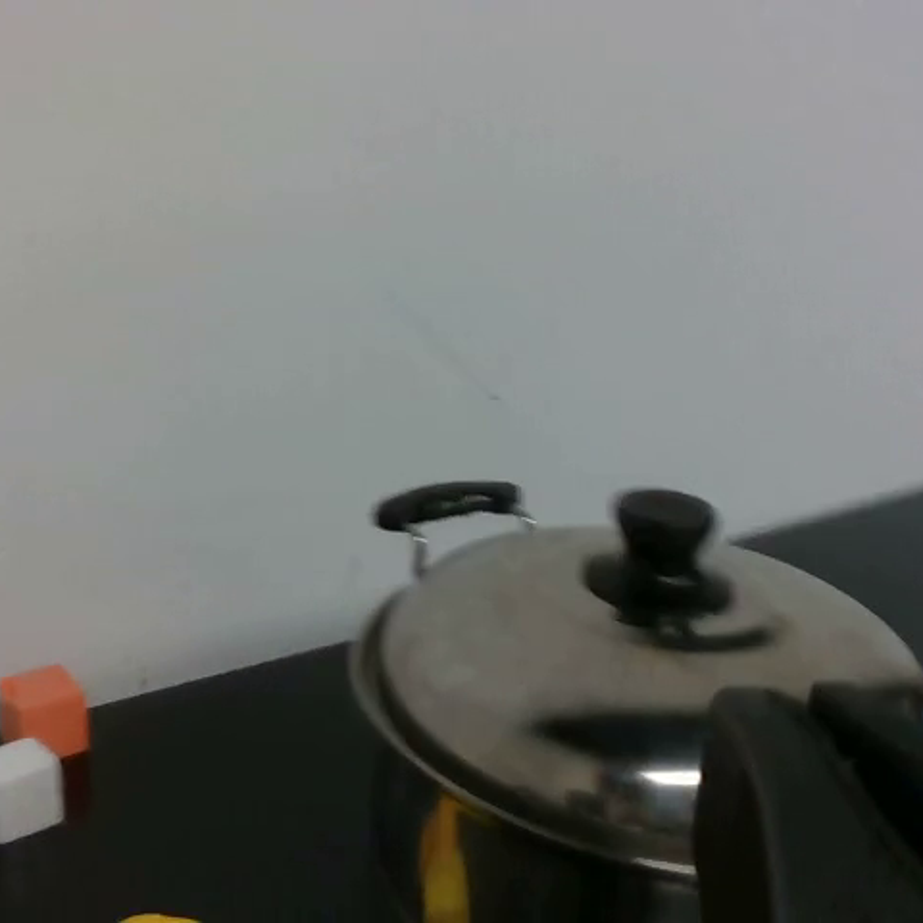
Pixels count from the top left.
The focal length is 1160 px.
Input: How broad is the black knob at <666, 527>? Answer in a sentence.
Output: The black knob at <666, 527> measures 3.2 centimeters across.
Input: What's the as-the-crow-flies distance from the black knob at <666, 527> to the lid at <550, 662>? Answer in a sentence.
Output: The distance of the black knob at <666, 527> from the lid at <550, 662> is about 6.6 centimeters.
Input: What is the depth value of the black knob at <666, 527>? Answer in a sentence.
Output: Relative to the camera, the black knob at <666, 527> sits at a depth of 41.4 centimeters.
